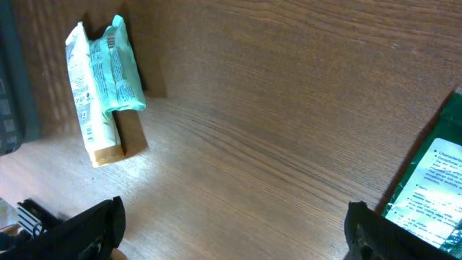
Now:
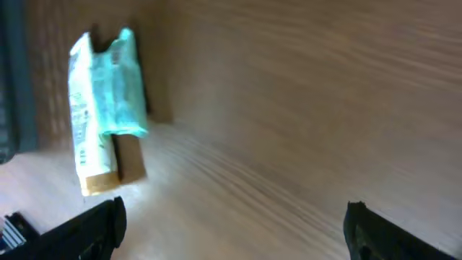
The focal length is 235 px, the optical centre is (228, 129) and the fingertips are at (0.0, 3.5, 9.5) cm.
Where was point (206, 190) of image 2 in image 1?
[202, 151]
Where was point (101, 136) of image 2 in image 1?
[104, 114]
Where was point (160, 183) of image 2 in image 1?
[161, 151]
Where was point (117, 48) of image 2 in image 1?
[110, 34]
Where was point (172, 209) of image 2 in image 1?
[174, 173]
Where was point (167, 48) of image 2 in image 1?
[155, 30]
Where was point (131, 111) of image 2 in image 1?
[129, 88]
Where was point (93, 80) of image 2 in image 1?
[92, 64]
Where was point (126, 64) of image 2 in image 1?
[121, 47]
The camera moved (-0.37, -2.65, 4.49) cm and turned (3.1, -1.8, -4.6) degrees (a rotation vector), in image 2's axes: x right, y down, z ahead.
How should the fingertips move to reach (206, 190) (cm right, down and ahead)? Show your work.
Match in image 1: (202, 151)
Lens distortion: small
With the camera's turn undone = (202, 151) rotated by (-3.1, 1.8, 4.6) degrees = (207, 162)
Shift in y = 162 - 190 = -28 px
Pixels from centre = 162 - 129 = 33 px
Depth = (focal length · move down - pixels from centre · move ahead) / shift = (235 · (-2.65) - 33 · 4.49) / (-28) = (-622.75 - 148.17) / (-28) = -770.92 / (-28) = 27.5 cm
Right of the camera = (x - centre x) · depth / focal length = (206 - 228) · 27.5 / 235 = -2.6 cm
Down from the camera = (y - centre y) · depth / focal length = (190 - 129) · 27.5 / 235 = 7.1 cm
Offset = (right, down, depth) - fingertips = (-2.6, 7.1, 27.5) - (0.0, 3.5, 9.5) = (-2.6, 3.6, 18.0) cm
Between the fingers? no
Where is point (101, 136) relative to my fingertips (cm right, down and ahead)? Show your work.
Match in image 1: (104, 114)
Lens distortion: small
With the camera's turn undone = (104, 114) rotated by (-3.1, 1.8, 4.6) degrees = (115, 117)
Shift in y = 117 - 136 = -19 px
Pixels from centre = 117 - 129 = -12 px
Depth = (focal length · move down - pixels from centre · move ahead) / shift = (235 · (-2.65) - (-12) · 4.49) / (-19) = (-622.75 - (-53.88)) / (-19) = -568.87 / (-19) = 29.9 cm
Right of the camera ≈ -16.4 cm
Down from the camera ≈ 0.9 cm
Offset = (right, down, depth) - fingertips = (-16.4, 0.9, 29.9) - (0.0, 3.5, 9.5) = (-16.4, -2.6, 20.4) cm
Between the fingers? no
